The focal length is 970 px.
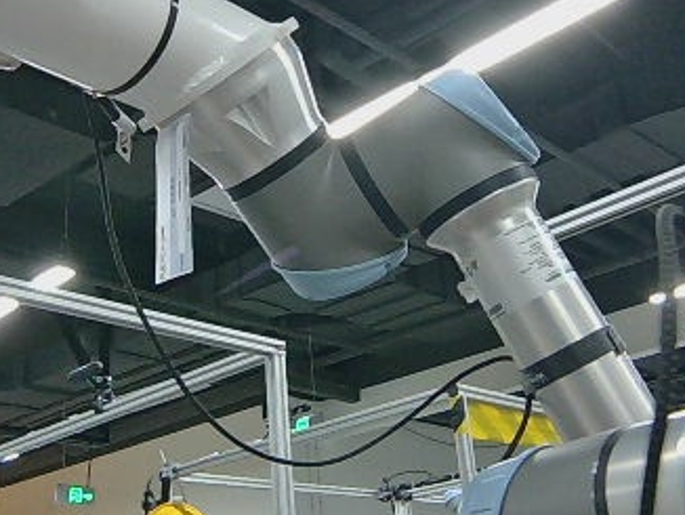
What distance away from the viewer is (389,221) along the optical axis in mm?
853

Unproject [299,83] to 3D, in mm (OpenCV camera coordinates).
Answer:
(-39, -156, 859)

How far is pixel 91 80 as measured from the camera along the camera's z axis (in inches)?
30.81

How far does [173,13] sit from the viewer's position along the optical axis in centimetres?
77.9

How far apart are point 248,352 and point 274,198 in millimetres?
1144

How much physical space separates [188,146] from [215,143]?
24 millimetres

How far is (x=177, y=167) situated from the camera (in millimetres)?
818

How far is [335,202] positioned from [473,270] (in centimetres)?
13.3

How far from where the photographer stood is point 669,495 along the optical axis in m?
0.438

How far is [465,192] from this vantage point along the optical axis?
81.3 centimetres

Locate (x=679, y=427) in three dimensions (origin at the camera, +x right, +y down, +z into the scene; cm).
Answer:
(15.4, 7.7, 45.5)

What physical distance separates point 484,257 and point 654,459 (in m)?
0.388

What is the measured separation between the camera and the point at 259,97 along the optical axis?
827 millimetres

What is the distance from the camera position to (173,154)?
32.31 inches

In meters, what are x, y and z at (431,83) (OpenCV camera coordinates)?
(0.078, -0.153, 0.847)

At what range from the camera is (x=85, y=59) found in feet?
2.480
